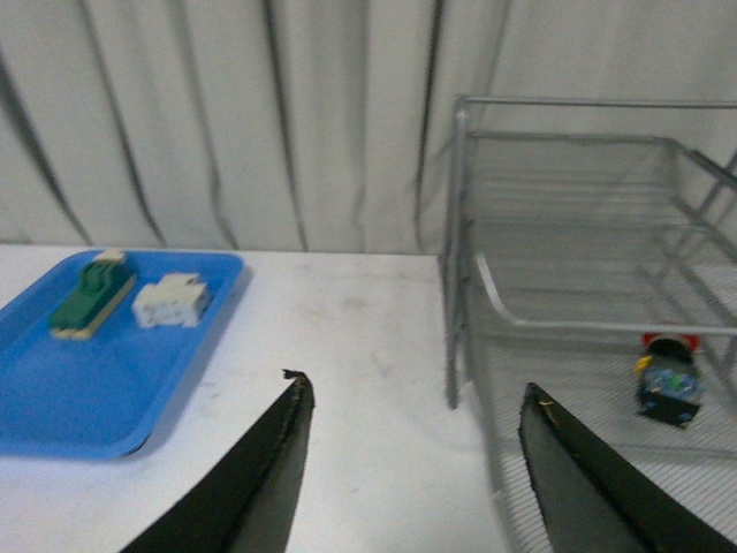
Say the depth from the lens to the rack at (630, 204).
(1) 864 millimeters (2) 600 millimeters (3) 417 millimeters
2

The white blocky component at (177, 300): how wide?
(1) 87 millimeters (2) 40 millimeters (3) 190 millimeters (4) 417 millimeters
1

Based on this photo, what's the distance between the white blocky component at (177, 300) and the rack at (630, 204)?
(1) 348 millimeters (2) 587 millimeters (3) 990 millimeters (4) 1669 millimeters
2

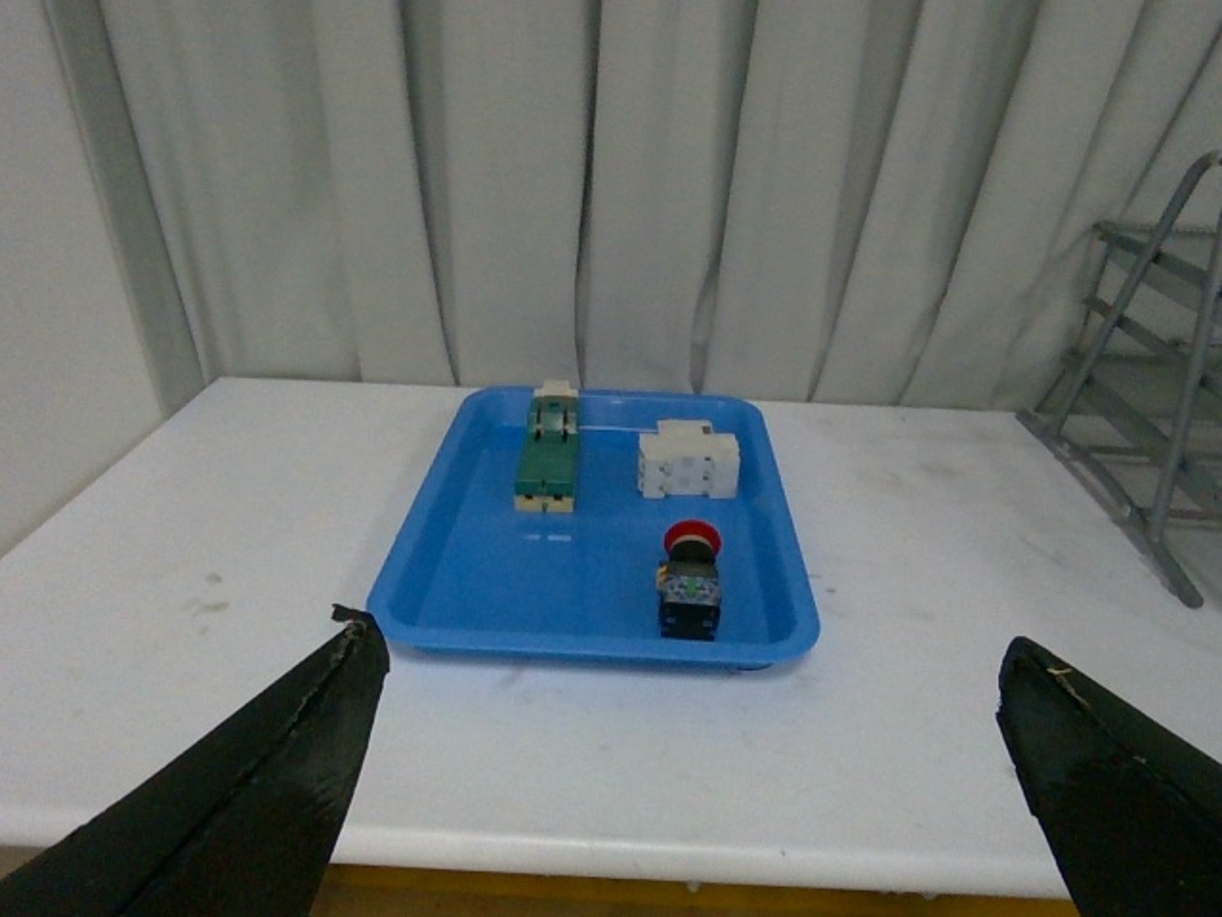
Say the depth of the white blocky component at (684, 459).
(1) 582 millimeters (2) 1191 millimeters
1

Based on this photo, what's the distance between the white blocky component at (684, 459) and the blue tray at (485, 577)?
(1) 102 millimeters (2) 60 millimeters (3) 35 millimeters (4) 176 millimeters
4

